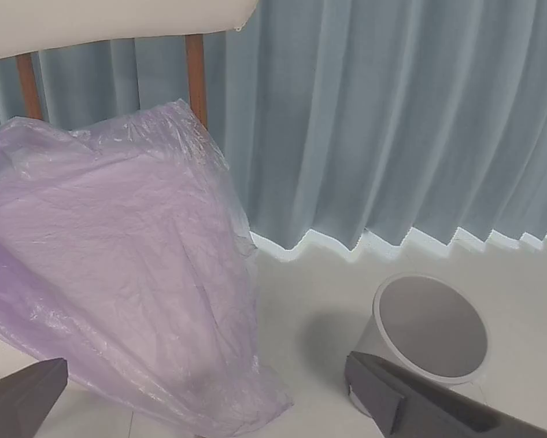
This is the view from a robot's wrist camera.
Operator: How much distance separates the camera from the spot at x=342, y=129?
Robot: 76.3 centimetres
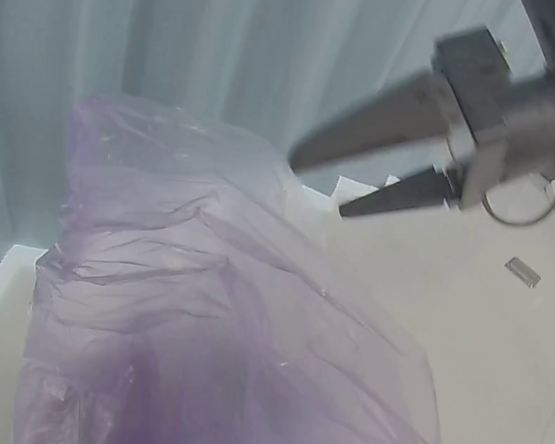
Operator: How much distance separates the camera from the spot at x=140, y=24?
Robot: 48.7 centimetres
